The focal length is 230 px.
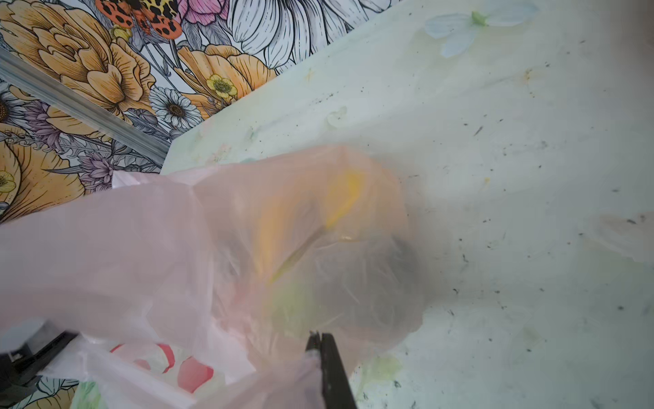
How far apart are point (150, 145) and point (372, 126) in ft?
2.368

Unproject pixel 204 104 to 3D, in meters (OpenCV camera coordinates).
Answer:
(-0.289, -0.262, 0.572)

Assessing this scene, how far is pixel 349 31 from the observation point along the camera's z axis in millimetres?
393

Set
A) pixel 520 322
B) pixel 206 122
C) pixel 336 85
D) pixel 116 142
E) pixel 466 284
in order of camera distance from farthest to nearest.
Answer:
pixel 116 142
pixel 206 122
pixel 336 85
pixel 466 284
pixel 520 322

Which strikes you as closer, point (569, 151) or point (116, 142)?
point (569, 151)

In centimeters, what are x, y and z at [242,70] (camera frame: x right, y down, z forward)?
(-16.5, -28.7, 48.2)

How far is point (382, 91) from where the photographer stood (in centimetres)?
30.3

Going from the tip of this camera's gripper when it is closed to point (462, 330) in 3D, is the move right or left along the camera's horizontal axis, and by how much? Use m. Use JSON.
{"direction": "right", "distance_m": 0.109}

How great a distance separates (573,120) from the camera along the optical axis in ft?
0.599

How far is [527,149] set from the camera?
0.192m

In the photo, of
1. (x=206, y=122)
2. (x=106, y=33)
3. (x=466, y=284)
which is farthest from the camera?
(x=206, y=122)

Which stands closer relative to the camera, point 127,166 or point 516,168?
point 516,168

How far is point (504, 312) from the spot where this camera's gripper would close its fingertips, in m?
0.152

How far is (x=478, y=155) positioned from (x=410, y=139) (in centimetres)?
6.9

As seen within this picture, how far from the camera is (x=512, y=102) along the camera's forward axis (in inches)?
8.31

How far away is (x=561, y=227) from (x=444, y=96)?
0.161 m

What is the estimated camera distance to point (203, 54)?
0.458 meters

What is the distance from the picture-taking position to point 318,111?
1.188ft

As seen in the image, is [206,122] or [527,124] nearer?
[527,124]

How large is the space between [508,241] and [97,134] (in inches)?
35.25

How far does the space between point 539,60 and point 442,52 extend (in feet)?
0.314

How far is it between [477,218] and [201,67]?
0.565m

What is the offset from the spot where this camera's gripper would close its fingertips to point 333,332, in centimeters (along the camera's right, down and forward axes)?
(1.2, 4.3, 10.5)

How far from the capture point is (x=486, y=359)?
0.528ft

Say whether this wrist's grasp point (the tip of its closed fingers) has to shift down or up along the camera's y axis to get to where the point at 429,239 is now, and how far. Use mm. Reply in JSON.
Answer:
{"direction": "up", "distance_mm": 31}

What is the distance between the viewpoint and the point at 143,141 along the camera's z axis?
688 millimetres

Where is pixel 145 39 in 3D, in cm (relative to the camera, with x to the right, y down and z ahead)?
(-33.7, -32.0, 44.2)
